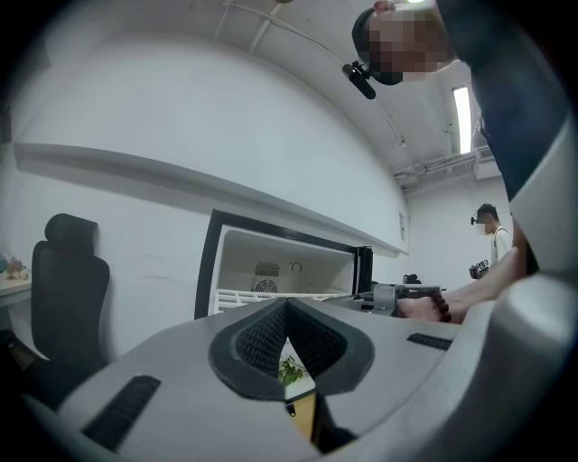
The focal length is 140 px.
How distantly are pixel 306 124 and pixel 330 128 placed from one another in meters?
0.385

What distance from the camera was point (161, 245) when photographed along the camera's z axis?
1.679ft

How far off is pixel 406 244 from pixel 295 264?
3.065 m

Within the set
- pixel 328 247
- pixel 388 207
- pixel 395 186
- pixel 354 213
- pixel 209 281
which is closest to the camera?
pixel 209 281

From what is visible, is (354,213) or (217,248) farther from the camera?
(354,213)

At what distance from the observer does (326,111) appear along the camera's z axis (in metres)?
1.245

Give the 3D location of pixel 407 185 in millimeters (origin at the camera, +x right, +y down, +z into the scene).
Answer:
(2929, -1101, 2592)

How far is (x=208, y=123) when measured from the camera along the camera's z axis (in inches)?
22.22

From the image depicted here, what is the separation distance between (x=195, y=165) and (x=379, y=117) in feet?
7.680

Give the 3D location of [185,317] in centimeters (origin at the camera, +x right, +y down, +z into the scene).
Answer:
(-50.3, 43.0, 51.2)

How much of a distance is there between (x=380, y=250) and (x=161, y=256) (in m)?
2.248

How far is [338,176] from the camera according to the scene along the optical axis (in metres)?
1.116

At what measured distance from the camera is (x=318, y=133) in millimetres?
1066

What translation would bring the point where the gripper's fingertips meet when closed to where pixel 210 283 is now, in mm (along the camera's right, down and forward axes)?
(-131, 32, 84)

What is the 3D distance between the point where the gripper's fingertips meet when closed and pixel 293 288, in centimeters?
44.0

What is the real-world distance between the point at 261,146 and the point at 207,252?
0.756 m

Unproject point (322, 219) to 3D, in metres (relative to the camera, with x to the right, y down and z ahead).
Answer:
(0.267, -0.081, 1.005)

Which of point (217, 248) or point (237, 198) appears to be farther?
point (237, 198)

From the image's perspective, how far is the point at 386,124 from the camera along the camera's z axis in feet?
4.757

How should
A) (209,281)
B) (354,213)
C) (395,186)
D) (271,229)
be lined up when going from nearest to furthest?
1. (209,281)
2. (271,229)
3. (354,213)
4. (395,186)

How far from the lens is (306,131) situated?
38.66 inches

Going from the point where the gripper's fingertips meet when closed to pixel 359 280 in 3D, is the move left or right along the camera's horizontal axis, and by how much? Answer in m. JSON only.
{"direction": "right", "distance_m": 0.211}

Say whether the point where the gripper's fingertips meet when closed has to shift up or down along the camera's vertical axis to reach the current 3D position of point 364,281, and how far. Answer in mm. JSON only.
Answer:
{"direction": "down", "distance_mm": 101}

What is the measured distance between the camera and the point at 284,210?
90.4 centimetres

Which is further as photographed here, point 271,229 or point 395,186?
point 395,186

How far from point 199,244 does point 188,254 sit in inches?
2.75

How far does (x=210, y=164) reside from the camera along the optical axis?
564mm
